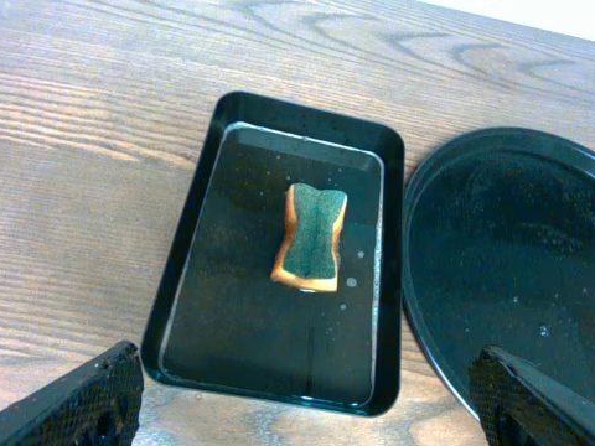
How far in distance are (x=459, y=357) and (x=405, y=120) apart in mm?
265

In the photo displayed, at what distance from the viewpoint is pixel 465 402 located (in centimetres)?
32.0

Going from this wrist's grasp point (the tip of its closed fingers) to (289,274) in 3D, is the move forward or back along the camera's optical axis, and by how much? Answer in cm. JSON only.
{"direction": "forward", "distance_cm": 23.4}

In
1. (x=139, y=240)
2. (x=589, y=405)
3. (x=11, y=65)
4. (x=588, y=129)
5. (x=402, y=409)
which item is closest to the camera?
(x=589, y=405)

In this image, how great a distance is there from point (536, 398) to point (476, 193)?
397mm

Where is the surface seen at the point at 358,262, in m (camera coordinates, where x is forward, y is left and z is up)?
(0.371, -0.057, -0.036)

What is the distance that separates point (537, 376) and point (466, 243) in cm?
34.9

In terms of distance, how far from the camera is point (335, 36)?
20.09 inches

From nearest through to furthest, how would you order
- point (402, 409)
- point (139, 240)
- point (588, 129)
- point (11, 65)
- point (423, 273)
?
point (402, 409) → point (139, 240) → point (423, 273) → point (11, 65) → point (588, 129)

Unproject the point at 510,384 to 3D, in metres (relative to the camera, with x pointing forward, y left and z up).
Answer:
(0.079, -0.042, -0.032)

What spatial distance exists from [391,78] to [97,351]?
426 millimetres

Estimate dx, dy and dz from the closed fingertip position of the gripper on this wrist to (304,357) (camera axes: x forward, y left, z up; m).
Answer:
(0.230, -0.004, -0.075)

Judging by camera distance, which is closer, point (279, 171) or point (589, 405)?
point (589, 405)

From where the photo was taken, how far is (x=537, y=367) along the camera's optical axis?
1.160 ft

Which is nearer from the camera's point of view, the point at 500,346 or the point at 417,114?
the point at 500,346

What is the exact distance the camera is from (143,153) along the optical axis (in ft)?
1.272

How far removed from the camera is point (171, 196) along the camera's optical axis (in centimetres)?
37.3

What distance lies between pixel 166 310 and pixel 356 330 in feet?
0.513

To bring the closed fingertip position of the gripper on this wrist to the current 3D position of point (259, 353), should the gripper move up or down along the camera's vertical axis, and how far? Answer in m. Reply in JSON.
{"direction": "down", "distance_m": 0.070}

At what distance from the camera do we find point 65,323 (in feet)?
1.015

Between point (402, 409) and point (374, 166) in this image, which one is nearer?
point (402, 409)

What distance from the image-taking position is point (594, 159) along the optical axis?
0.464 meters

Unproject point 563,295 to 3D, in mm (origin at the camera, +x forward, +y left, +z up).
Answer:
(392, -266, -73)

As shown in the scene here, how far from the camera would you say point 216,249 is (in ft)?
1.161

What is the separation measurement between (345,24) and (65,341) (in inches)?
18.75

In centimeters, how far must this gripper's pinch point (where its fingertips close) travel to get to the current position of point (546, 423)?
5.0

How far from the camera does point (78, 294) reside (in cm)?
32.1
